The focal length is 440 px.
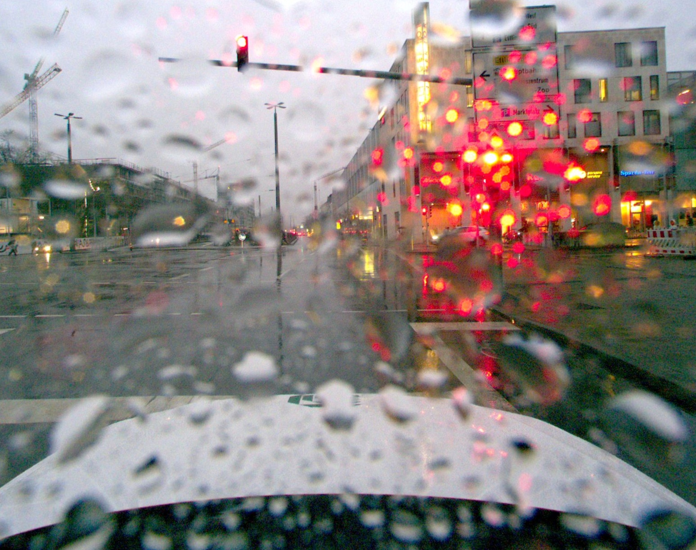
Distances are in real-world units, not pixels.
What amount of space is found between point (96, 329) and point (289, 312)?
10.3 ft

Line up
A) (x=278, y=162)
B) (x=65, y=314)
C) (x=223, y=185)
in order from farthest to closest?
1. (x=278, y=162)
2. (x=223, y=185)
3. (x=65, y=314)

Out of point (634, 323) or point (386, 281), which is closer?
point (634, 323)

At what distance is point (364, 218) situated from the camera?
5665cm

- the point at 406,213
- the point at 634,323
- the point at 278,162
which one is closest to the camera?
the point at 634,323

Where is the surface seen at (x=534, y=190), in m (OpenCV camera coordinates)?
(20.23, -9.24, 48.69)

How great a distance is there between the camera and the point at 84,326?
6941mm

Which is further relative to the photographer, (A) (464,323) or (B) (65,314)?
(B) (65,314)

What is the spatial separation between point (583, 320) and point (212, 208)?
35.4 m

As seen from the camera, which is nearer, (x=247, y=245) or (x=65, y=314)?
(x=65, y=314)

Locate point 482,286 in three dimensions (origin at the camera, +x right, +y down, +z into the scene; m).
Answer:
(3.29, 0.24, 11.19)

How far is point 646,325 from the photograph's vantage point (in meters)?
6.53

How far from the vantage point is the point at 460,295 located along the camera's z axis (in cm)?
1000

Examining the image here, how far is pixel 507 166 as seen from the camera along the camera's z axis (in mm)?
48604

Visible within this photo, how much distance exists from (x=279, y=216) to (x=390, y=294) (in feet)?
62.9

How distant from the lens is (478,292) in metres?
10.4

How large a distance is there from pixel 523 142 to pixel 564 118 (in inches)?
1501

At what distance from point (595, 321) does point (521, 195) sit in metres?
42.1

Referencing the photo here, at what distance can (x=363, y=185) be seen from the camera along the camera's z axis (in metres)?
56.1

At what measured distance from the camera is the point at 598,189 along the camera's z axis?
161 ft

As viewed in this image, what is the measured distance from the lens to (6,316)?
765cm

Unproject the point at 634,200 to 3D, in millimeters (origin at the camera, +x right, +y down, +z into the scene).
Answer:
(30954, -8179, 49286)

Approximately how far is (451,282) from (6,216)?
6721 cm
